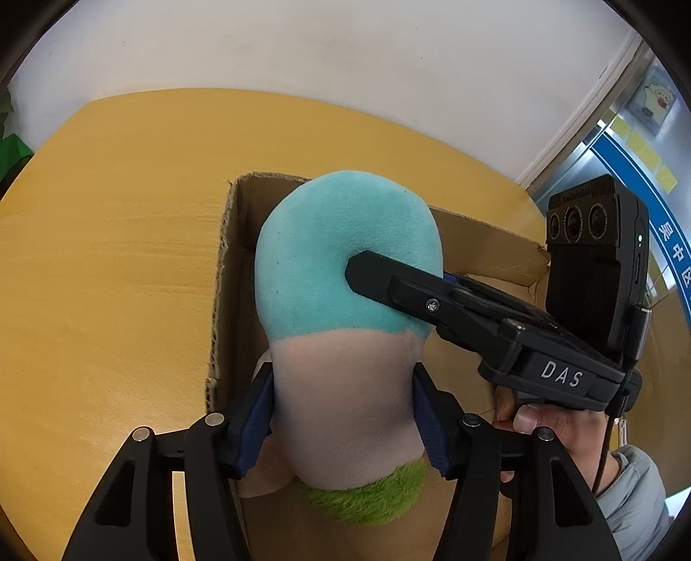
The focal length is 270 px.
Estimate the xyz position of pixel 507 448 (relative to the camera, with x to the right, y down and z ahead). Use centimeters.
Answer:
(5.5, 5.0, 6.5)

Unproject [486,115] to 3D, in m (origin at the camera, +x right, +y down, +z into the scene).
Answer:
(0.415, -0.525, 0.545)

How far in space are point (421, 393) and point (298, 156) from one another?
311 mm

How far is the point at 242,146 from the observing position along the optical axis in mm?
277

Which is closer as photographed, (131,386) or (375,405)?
(375,405)

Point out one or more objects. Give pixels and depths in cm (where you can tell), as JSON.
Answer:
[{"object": "open cardboard box", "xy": [228, 301]}, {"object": "plush toy", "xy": [311, 263], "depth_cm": 11.3}]

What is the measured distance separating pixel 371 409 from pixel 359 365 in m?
0.020

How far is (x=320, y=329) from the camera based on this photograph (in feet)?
0.356

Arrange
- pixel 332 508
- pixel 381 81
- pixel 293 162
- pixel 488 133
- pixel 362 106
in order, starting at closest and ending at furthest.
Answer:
pixel 332 508, pixel 293 162, pixel 381 81, pixel 362 106, pixel 488 133

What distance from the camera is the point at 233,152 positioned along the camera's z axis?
267 mm

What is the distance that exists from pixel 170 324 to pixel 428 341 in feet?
0.681

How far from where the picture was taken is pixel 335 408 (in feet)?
0.336

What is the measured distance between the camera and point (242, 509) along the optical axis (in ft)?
0.381

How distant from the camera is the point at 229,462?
6.4 cm

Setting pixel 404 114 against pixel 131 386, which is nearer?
pixel 131 386

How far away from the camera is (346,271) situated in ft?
0.372

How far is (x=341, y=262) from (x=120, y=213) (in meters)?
0.228

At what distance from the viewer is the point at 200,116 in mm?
288
